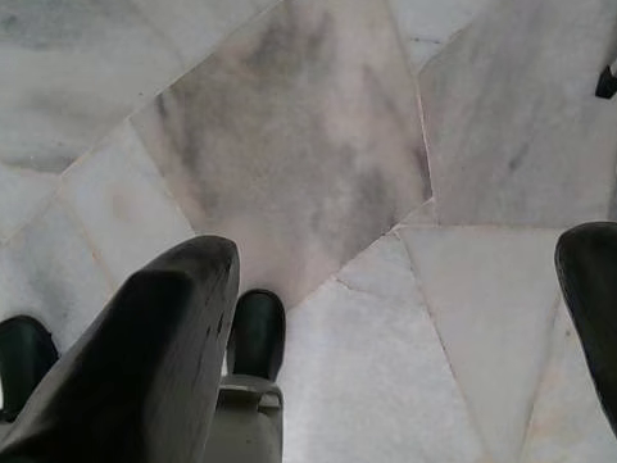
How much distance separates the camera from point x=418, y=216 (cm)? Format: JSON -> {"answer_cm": 65.7}
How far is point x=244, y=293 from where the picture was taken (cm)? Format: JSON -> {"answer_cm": 65.7}
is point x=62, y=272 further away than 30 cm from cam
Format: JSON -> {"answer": true}
